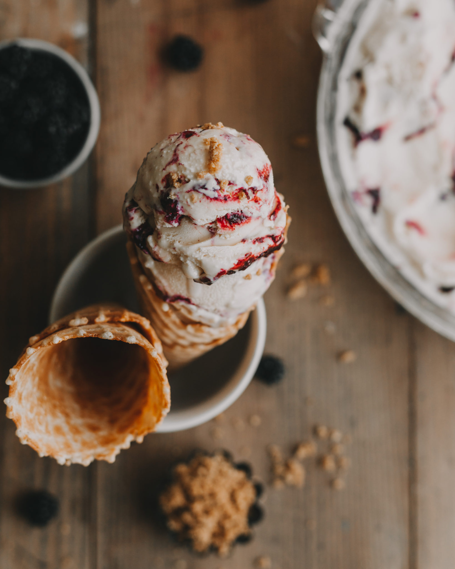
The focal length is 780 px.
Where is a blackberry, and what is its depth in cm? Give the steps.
Location: (39, 507)
Opposite edges: (19, 504), (58, 510)
Apparent size = sqrt((58 - 19)^2 + (510 - 504)^2) = 39 px
Real size ≈ 2.1 cm
Depth = focal length * real size / apparent size = 780 * 2.1 / 39 = 42.0 cm
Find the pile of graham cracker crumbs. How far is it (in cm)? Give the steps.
Location: (208, 503)
Opposite edges: (200, 455), (219, 554)
Apparent size = sqrt((219 - 200)^2 + (554 - 455)^2) = 101 px
Real size ≈ 5.2 cm
Depth = focal length * real size / apparent size = 780 * 5.2 / 101 = 40.2 cm
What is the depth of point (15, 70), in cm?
38.2
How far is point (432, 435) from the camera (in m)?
0.433
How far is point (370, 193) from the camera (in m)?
0.406
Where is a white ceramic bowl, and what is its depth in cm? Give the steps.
Location: (185, 382)
Opposite edges: (73, 259), (240, 394)
Apparent size = sqrt((240 - 73)^2 + (394 - 259)^2) = 215 px
Real size ≈ 9.9 cm
Depth = focal length * real size / apparent size = 780 * 9.9 / 215 = 35.9 cm
